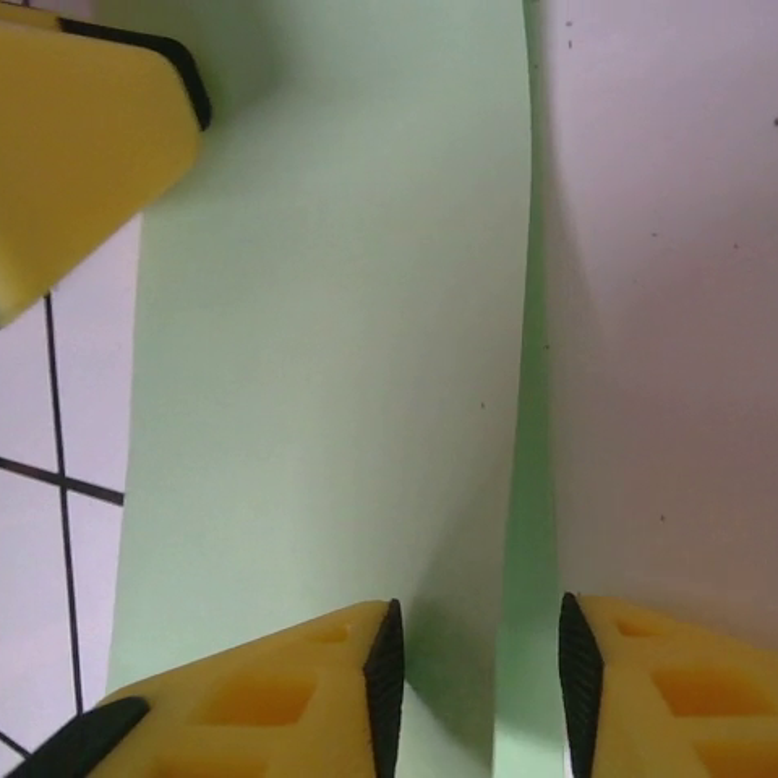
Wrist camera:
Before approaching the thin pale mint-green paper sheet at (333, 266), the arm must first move 0.028 meters to the left and 0.040 meters up.
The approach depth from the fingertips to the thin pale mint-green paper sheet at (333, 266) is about 0.050 meters.
